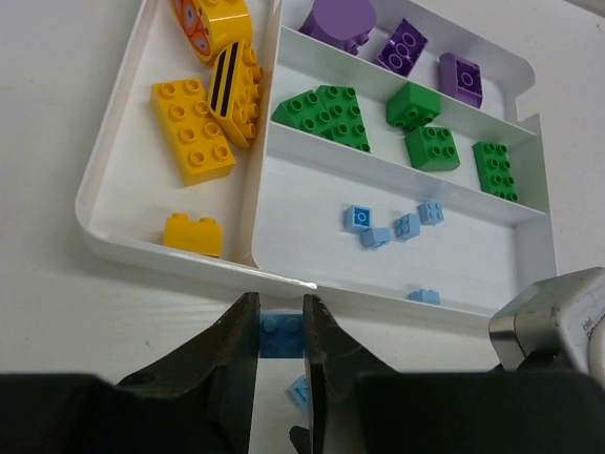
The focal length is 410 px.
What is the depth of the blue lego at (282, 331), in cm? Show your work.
Physical size ≈ 1.5 cm
Endpoints: (282, 312), (282, 357)
Size in the image = 357 - 312 = 45 px
Depth = focal length · physical size / size in the image = 410 · 1.5 / 45 = 13.7 cm
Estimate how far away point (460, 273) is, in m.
0.343
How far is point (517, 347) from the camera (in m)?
0.115
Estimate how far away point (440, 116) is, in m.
0.363
